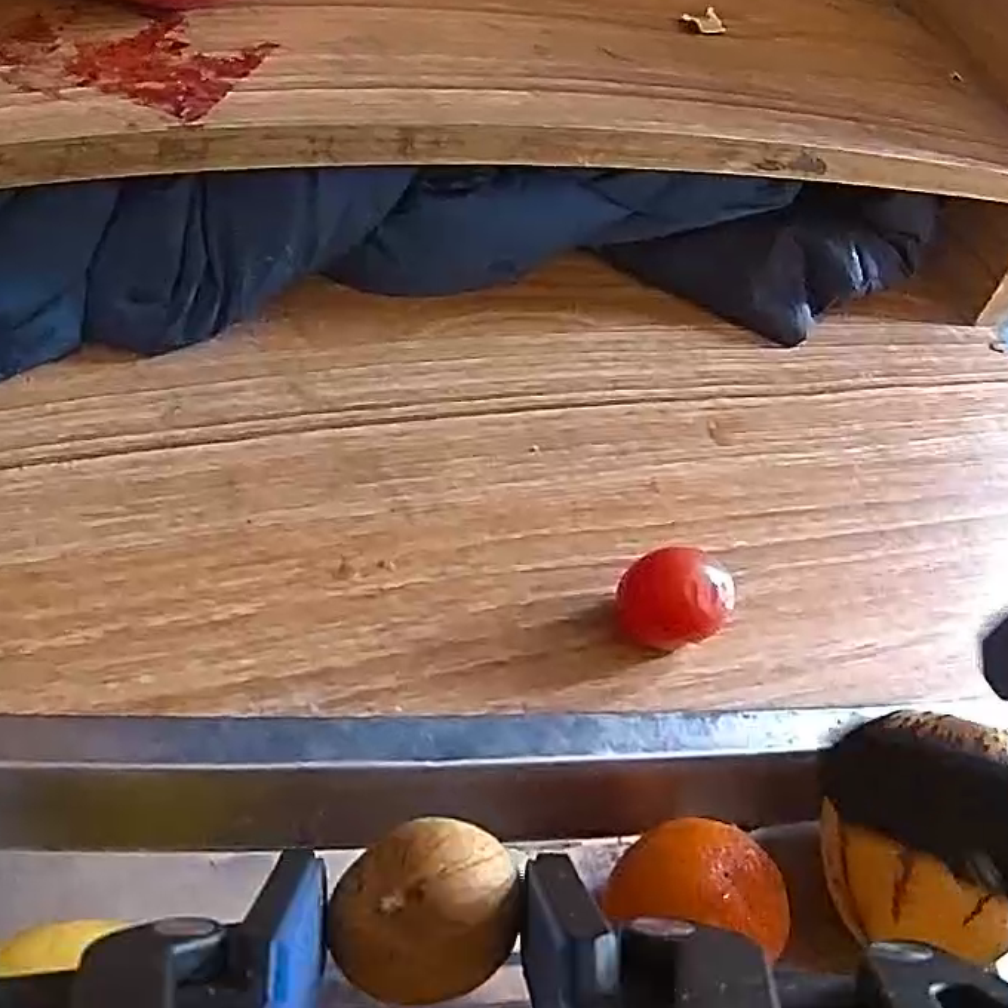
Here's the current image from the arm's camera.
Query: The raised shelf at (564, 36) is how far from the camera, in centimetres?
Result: 25.8 cm
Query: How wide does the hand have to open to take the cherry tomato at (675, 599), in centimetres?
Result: 2.7 cm
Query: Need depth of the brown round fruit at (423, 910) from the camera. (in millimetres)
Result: 136 mm
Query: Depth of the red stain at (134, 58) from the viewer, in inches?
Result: 8.6 in
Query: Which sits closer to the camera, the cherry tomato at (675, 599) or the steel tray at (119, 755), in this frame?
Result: the steel tray
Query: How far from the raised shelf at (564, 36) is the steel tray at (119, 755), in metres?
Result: 0.211 m
